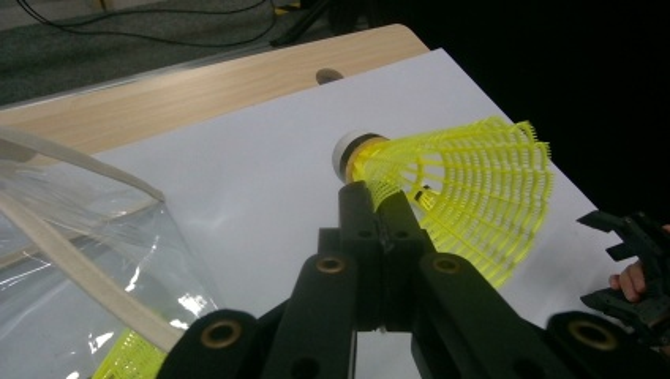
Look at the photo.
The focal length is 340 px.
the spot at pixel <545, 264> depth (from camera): 47 centimeters
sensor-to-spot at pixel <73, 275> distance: 13 centimeters
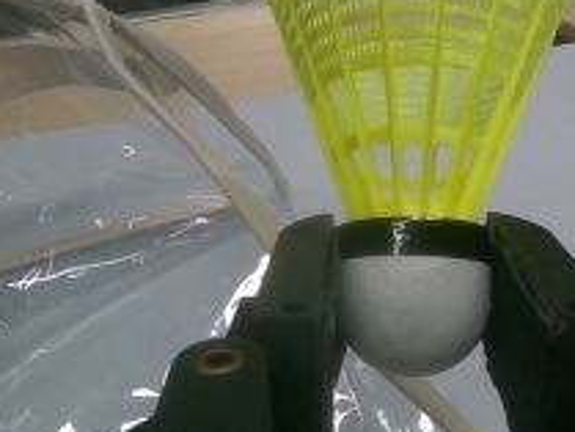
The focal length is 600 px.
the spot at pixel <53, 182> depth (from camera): 39 centimeters
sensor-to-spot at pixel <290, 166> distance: 41 centimeters
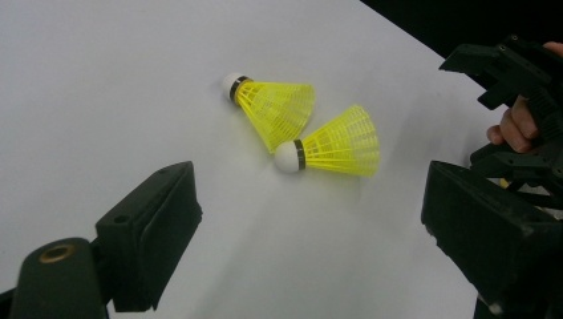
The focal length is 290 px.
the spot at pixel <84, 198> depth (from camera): 20 centimeters
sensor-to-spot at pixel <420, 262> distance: 25 centimeters
